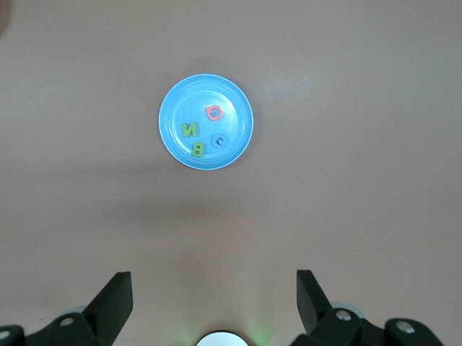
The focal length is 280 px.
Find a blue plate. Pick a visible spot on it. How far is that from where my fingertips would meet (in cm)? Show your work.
Where the fingertips would meet: at (214, 275), depth ≈ 16.4 cm
Blue plate: at (206, 117), depth ≈ 60.1 cm
Forward = object depth - fingertip depth = 60.1 - 16.4 = 43.7 cm
Right of the fingertips ≈ -4.6 cm
Down from the fingertips ≈ -18.3 cm
Distance = √(forward² + right² + down²) = √(43.7² + (-4.6)² + (-18.3)²) = 47.6 cm
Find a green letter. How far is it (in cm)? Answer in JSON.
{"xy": [193, 129], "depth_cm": 60.2}
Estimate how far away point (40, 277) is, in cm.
68.5
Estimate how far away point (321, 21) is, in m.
0.56
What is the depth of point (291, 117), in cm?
60.3
